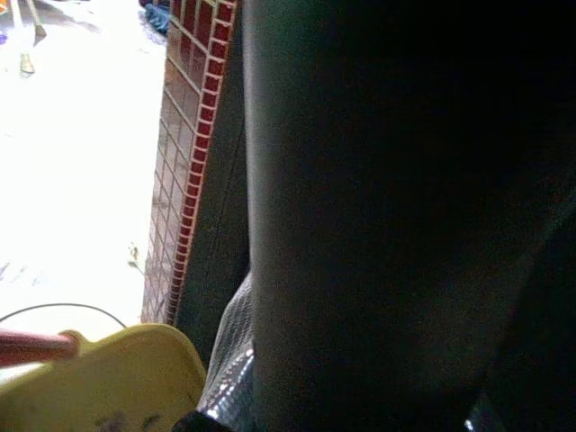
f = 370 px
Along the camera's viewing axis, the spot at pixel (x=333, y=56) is 5.0 centimetres out.
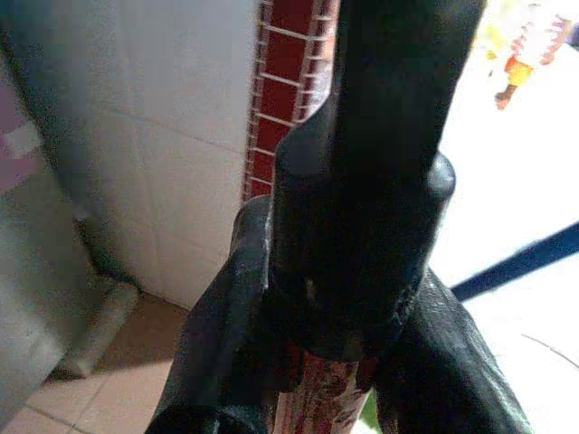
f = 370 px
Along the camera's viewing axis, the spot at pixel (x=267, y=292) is 6.4 centimetres out.
